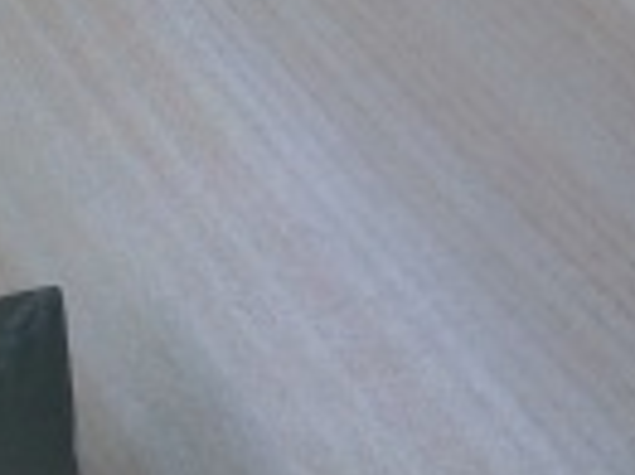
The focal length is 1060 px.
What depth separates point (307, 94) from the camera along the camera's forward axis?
5.09 inches

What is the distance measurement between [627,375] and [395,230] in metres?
0.030

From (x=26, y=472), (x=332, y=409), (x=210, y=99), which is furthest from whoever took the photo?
(x=210, y=99)

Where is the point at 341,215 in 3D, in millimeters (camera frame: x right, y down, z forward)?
(3, -2, 120)

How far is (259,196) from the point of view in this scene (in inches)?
4.80

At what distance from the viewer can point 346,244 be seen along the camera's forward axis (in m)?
0.118

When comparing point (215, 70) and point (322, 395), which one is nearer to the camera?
point (322, 395)

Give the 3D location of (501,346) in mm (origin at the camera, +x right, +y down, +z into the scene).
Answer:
(20, 12, 110)

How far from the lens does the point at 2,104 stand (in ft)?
0.430

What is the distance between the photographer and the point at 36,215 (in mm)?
122

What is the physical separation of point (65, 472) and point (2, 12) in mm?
67

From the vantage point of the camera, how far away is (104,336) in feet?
0.372

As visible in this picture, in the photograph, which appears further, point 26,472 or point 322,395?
point 322,395

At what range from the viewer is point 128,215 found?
122 millimetres

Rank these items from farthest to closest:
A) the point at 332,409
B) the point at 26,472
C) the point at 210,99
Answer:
the point at 210,99 → the point at 332,409 → the point at 26,472

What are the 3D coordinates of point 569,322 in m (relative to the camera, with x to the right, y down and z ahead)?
(0.027, 0.009, 0.111)

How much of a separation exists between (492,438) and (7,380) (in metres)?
0.050

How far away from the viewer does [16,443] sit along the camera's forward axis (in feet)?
0.257

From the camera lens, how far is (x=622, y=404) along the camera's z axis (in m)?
0.106

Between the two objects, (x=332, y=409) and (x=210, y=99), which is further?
(x=210, y=99)

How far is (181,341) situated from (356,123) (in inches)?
1.34

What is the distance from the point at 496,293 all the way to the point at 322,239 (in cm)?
2.0

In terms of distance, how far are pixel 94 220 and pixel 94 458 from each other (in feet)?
0.093
